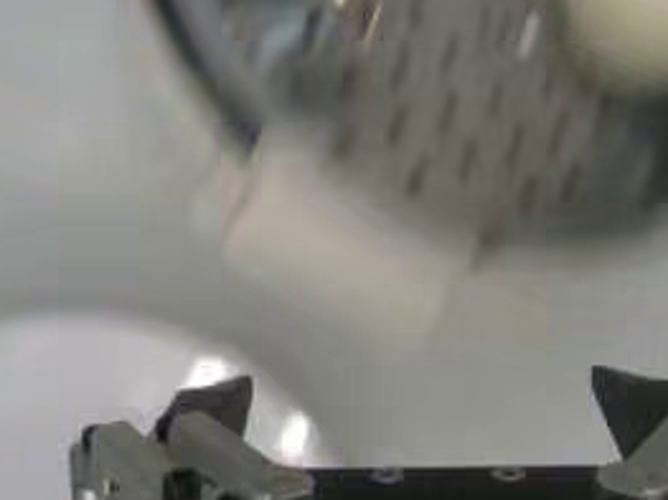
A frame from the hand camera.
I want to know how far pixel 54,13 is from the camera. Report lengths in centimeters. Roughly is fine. 44 centimeters
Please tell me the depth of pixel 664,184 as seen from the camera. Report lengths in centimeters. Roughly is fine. 34 centimeters
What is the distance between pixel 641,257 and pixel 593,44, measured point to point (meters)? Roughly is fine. 0.24 meters
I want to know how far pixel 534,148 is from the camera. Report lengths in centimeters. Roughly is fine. 37 centimeters
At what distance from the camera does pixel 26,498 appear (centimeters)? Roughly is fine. 43 centimeters
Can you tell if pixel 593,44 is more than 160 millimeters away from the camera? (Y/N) Y
